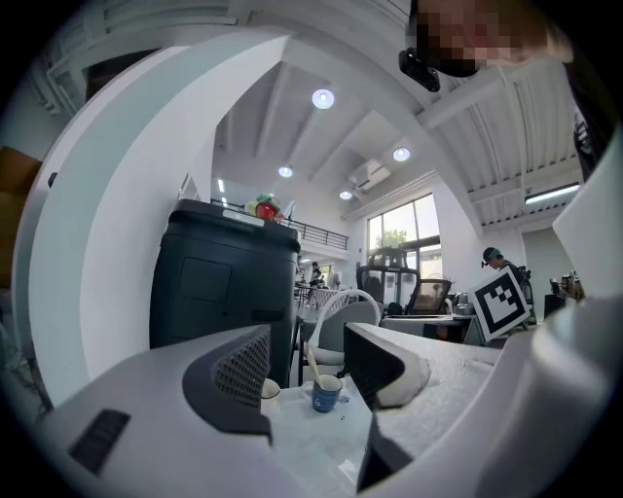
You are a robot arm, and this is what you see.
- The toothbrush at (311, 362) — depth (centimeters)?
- Around 31.3 centimeters.
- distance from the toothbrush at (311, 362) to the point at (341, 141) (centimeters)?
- Around 576.4 centimeters.
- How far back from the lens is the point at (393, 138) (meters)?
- Around 3.706 meters.
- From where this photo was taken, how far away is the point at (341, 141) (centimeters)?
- Around 430.3 centimeters.
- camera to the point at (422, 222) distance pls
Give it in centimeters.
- Around 435.0 centimeters.
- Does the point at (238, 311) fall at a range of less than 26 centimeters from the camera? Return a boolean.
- False
